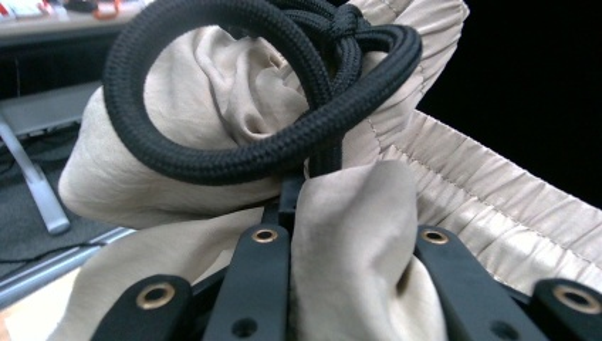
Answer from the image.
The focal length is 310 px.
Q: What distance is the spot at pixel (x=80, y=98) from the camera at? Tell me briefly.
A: The spot at pixel (x=80, y=98) lies at roughly 1.38 m from the camera.
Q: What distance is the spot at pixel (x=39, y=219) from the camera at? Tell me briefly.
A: The spot at pixel (x=39, y=219) lies at roughly 1.26 m from the camera.
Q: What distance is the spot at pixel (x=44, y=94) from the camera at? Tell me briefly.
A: The spot at pixel (x=44, y=94) lies at roughly 1.29 m from the camera.
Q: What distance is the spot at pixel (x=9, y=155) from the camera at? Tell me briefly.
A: The spot at pixel (x=9, y=155) lies at roughly 1.41 m from the camera.
